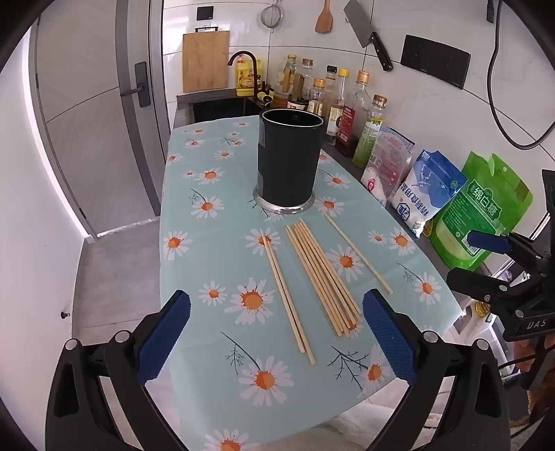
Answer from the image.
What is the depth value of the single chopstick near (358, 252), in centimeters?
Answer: 33.4 centimeters
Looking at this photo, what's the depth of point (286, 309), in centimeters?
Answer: 26.2 centimeters
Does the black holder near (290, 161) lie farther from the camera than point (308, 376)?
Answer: yes
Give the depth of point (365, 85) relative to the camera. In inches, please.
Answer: 17.0 inches
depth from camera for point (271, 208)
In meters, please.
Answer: 0.382 meters
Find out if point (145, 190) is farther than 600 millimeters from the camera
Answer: yes
